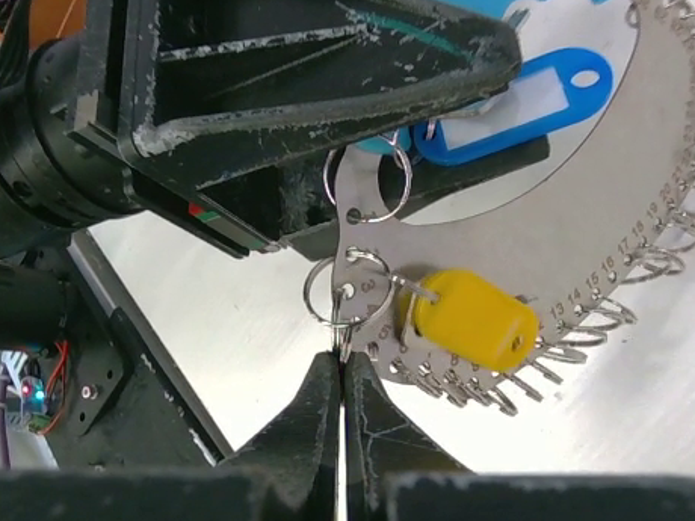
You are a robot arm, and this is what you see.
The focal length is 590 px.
How much distance lies between pixel (325, 172) and pixel (112, 274), point to point (centimetres)? Return JSON.
Answer: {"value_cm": 31.7}
how far away is pixel (333, 166) from pixel (487, 132)
[centimetres] Return JSON.
Answer: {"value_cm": 4.2}
What distance is pixel (121, 246) from the camera at (centimetres)? Return JSON.
Answer: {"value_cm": 42.7}
Verify: pixel (112, 497) has smaller depth from the camera than pixel (112, 274). Return JSON.
Answer: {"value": true}
Please tell me the depth of pixel (487, 132) as seen from the camera. [centimetres] Return JSON.
Answer: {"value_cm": 14.3}
In this image, which is closer: pixel (661, 284) or pixel (333, 166)? Return JSON.
Answer: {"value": "pixel (333, 166)"}
